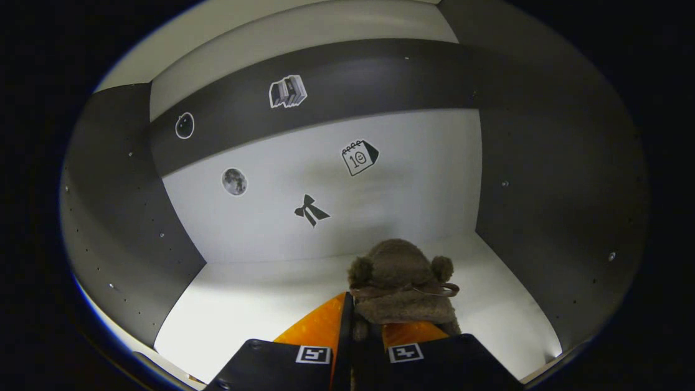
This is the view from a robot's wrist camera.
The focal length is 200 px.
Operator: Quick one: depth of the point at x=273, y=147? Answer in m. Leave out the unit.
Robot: 0.232
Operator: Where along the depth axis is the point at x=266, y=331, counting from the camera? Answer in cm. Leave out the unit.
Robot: 16.4
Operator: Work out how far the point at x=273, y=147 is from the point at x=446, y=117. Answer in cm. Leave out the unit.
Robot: 22.2
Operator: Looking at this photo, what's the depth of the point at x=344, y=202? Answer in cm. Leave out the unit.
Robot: 26.1
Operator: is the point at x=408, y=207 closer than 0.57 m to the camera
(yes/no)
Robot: Yes.
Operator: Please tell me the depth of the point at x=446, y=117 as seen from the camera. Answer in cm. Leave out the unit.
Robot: 21.3
